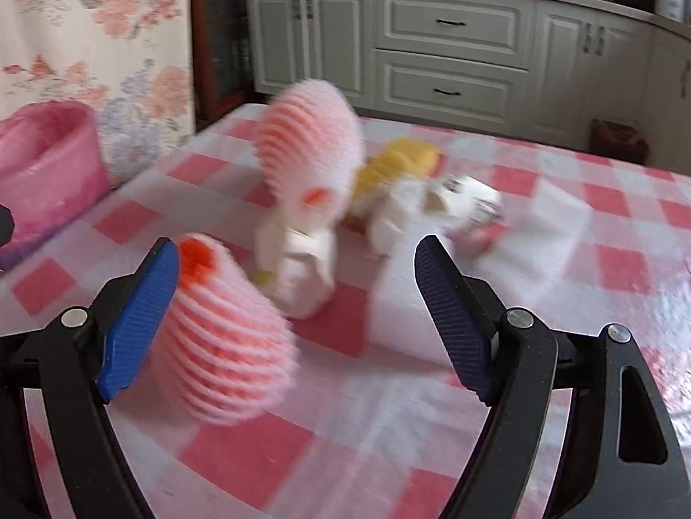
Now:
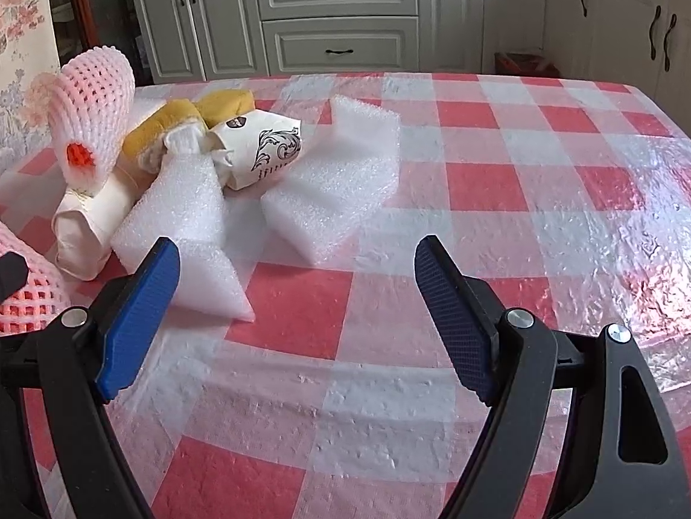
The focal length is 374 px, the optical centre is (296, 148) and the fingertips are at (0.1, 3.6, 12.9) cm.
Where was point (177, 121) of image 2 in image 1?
[399, 175]
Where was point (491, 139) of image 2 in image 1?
[626, 226]
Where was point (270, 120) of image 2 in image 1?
[481, 190]
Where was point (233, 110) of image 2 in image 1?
[427, 165]
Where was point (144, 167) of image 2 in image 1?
[356, 212]
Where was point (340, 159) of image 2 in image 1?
[542, 237]
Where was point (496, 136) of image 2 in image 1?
[630, 225]
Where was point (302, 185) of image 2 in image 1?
[514, 256]
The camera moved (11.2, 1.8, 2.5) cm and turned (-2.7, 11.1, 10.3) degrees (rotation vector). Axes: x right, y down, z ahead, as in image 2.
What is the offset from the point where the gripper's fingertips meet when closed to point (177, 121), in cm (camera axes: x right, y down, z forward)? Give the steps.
In image 1: (399, 175)
Lens distortion: small
Corrected for the turn = (399, 175) rotated by (2.7, -11.1, -10.3) degrees = (326, 145)
Disparity in x = 326 - 177 = 149 px
Pixels from centre = 326 - 296 = 30 px
Depth = (focal length · move right - pixels from centre · move ahead) / disparity = (374 · 11.2 - 30 · 2.5) / 149 = (4188.8 - 75) / 149 = 4113.8 / 149 = 27.6 cm
Right of the camera ≈ -9.2 cm
Down from the camera ≈ -2.1 cm
From the fingertips = (right, down, depth) - fingertips = (-9.2, -2.1, 27.6) - (0.1, 3.6, 12.9) = (-9.3, -5.7, 14.7) cm
Is that point where the fingertips would close? no
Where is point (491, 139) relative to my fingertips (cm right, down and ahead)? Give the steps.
In image 1: (626, 226)
Lens distortion: too large to triangulate
Estimated depth ≈ 29.3 cm
Right of the camera ≈ 16.9 cm
Down from the camera ≈ -0.8 cm
From the fingertips = (right, down, depth) - fingertips = (16.9, -0.8, 29.3) - (0.1, 3.6, 12.9) = (16.8, -4.4, 16.4) cm
Is that point where the fingertips would close? no
